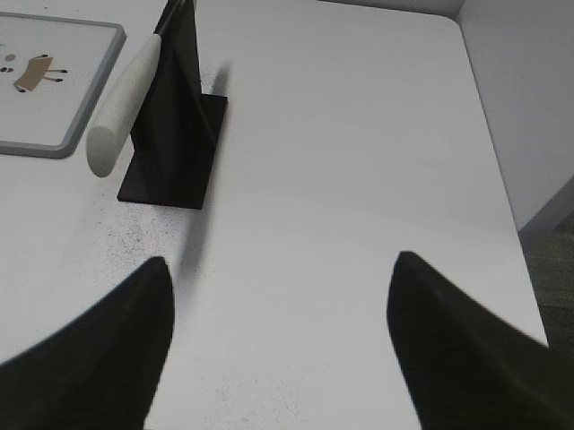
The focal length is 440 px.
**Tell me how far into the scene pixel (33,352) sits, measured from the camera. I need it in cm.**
7.5 cm

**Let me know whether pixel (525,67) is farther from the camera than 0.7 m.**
nope

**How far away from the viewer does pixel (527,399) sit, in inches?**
2.4 in

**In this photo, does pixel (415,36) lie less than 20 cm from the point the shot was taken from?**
nope

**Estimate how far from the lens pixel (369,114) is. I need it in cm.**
50.1 cm

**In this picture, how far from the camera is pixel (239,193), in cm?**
42.0 cm

